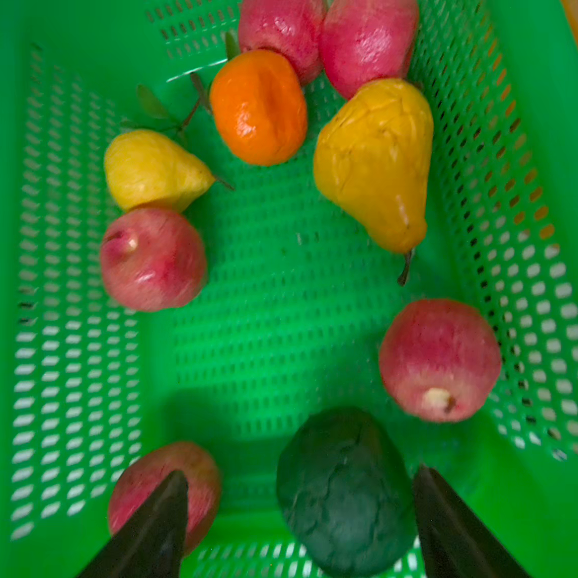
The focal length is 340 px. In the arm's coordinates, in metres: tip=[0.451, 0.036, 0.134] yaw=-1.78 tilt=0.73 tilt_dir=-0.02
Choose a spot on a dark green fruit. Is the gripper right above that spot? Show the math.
Dark green fruit: pixel (341, 475)
Going straight down, the gripper lands at: (319, 452)
Error right in the picture ≈ 0.009 m
Error up in the picture ≈ -0.008 m
Picture right, in the arm's axes = (cos(yaw), sin(yaw)) = (cos(-1.78), sin(-1.78)) = (-0.208, -0.978)
Picture up, in the arm's axes = (-sin(yaw), cos(yaw)) = (0.978, -0.208)
Move = error right × picture right + error up × picture up = 0.009 × (-0.208, -0.978) + (-0.008) × (0.978, -0.208) = (-0.010, -0.007) m
Target = tip + move = (0.451, 0.036) + (-0.010, -0.007) = (0.441, 0.029) m
Distance to move = √((-0.010)² + (-0.007)²) = 0.012 m
Lined up (within 0.02 m)? 0.012 < 0.02, so yes
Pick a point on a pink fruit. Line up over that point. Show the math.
Pink fruit: pixel (439, 349)
Going straight down, the gripper lands at: (319, 452)
Error right in the picture ≈ 0.054 m
Error up in the picture ≈ 0.040 m
Picture right, in the arm's axes = (cos(yaw), sin(yaw)) = (cos(-1.78), sin(-1.78)) = (-0.208, -0.978)
Picture up, in the arm's axes = (-sin(yaw), cos(yaw)) = (0.978, -0.208)
Move = error right × picture right + error up × picture up = 0.054 × (-0.208, -0.978) + 0.040 × (0.978, -0.208) = (0.028, -0.061) m
Target = tip + move = (0.451, 0.036) + (0.028, -0.061) = (0.479, -0.025) m
Distance to move = √(0.028² + (-0.061)²) = 0.067 m
Lined up to begin with (within 0.02 m)? 0.067 ≥ 0.02, so no
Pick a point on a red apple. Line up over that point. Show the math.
Red apple: pixel (183, 457)
Going straight down, the gripper lands at: (319, 452)
Error right in the picture ≈ -0.075 m
Error up in the picture ≈ -0.008 m
Picture right, in the arm's axes = (cos(yaw), sin(yaw)) = (cos(-1.78), sin(-1.78)) = (-0.208, -0.978)
Picture up, in the arm's axes = (-sin(yaw), cos(yaw)) = (0.978, -0.208)
Move = error right × picture right + error up × picture up = -0.075 × (-0.208, -0.978) + (-0.008) × (0.978, -0.208) = (0.008, 0.075) m
Target = tip + move = (0.451, 0.036) + (0.008, 0.075) = (0.459, 0.111) m
Distance to move = √(0.008² + 0.075²) = 0.075 m
Lined up to begin with (within 0.02 m)? 0.075 ≥ 0.02, so no
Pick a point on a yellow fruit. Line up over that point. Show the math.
Yellow fruit: pixel (155, 174)
Going straight down, the gripper lands at: (319, 452)
Error right in the picture ≈ -0.097 m
Error up in the picture ≈ 0.142 m
Picture right, in the arm's axes = (cos(yaw), sin(yaw)) = (cos(-1.78), sin(-1.78)) = (-0.208, -0.978)
Picture up, in the arm's axes = (-sin(yaw), cos(yaw)) = (0.978, -0.208)
Move = error right × picture right + error up × picture up = -0.097 × (-0.208, -0.978) + 0.142 × (0.978, -0.208) = (0.159, 0.065) m
Target = tip + move = (0.451, 0.036) + (0.159, 0.065) = (0.610, 0.101) m
Distance to move = √(0.159² + 0.065²) = 0.172 m
Lined up to begin with (within 0.02 m)? 0.172 ≥ 0.02, so no
